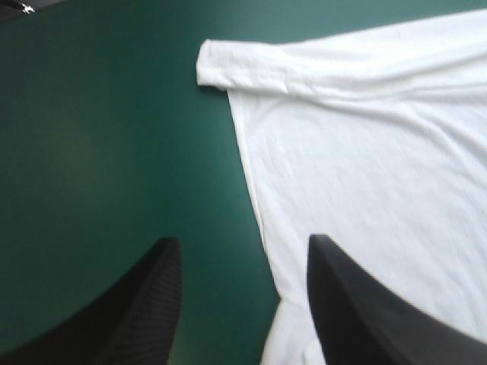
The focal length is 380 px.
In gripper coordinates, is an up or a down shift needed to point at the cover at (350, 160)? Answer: Down
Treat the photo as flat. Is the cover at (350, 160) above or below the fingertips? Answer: Above
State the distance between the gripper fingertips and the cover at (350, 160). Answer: About 29 cm
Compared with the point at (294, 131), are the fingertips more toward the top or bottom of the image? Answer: Bottom
